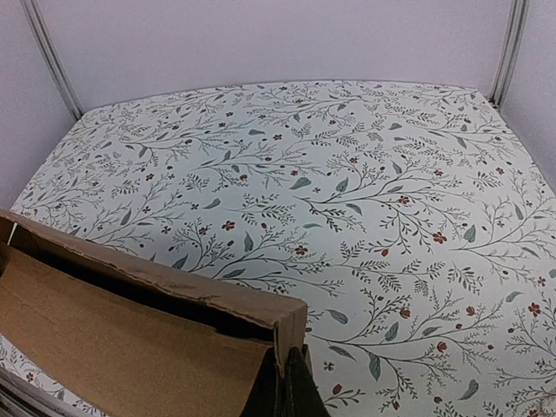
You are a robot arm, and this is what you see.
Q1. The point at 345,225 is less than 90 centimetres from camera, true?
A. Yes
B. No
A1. A

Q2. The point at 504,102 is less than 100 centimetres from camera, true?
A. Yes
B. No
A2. A

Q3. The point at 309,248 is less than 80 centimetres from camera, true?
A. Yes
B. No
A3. A

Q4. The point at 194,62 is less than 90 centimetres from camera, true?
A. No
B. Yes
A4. B

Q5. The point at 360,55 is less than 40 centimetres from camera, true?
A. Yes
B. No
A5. B

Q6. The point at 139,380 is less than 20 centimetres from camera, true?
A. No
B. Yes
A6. B

